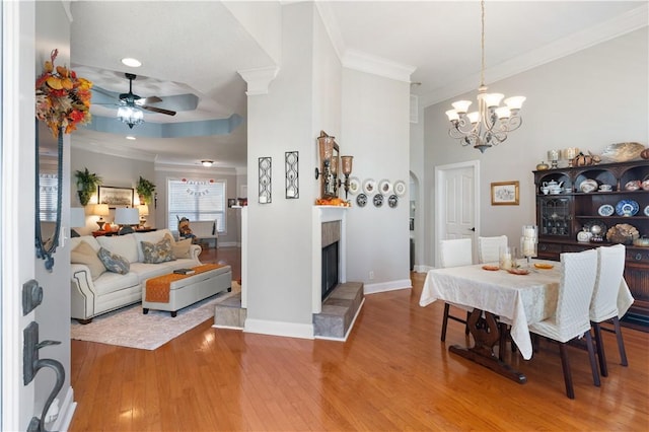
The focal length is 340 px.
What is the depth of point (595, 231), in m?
4.225
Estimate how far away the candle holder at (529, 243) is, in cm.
316.6
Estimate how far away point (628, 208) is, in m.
3.992
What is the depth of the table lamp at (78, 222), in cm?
354.3
